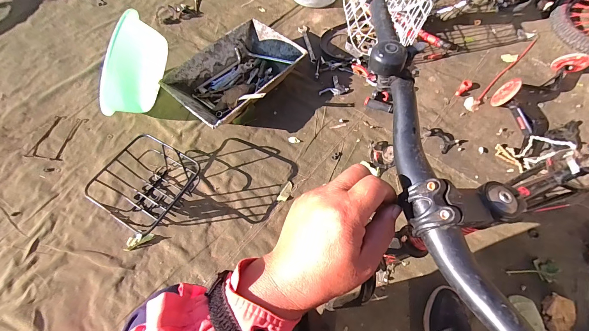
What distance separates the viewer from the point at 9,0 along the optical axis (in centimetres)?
108.4

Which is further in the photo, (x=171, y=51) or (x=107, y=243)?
(x=171, y=51)

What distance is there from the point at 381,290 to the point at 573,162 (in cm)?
51.0

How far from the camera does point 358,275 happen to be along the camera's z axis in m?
0.21

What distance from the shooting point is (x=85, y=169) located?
890 mm

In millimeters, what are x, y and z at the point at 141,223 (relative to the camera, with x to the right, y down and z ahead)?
(-463, 176, 808)

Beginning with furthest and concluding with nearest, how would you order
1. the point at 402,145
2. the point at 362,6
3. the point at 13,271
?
the point at 362,6, the point at 13,271, the point at 402,145

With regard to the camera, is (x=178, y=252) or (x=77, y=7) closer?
(x=178, y=252)

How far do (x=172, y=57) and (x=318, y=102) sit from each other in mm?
613

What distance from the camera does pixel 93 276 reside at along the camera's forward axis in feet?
2.51

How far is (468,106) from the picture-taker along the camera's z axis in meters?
0.99

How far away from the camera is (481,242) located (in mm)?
780

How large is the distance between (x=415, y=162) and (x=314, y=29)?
109.2cm

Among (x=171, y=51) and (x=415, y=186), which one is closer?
(x=415, y=186)

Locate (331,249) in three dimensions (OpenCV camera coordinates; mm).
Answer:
(29, 65, 207)

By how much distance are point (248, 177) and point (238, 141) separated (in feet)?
0.46

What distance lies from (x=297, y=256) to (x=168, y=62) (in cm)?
108.1

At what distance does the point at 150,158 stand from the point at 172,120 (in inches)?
6.53

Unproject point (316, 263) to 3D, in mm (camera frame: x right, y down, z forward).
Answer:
(17, 78, 211)

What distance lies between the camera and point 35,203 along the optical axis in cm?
84.3

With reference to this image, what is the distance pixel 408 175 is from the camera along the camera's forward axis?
0.798 feet

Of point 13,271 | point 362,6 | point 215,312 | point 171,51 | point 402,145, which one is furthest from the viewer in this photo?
point 171,51

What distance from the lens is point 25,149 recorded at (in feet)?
2.96
